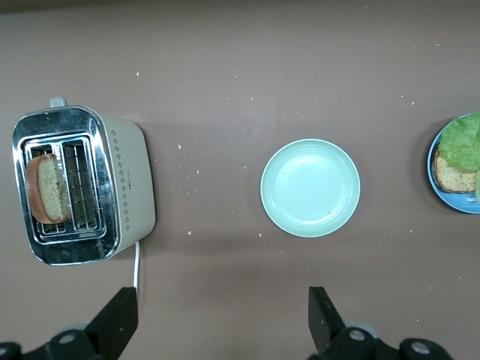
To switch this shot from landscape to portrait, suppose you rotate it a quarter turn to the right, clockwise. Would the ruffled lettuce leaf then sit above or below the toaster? Below.
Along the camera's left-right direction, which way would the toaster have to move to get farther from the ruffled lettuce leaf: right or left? Left.
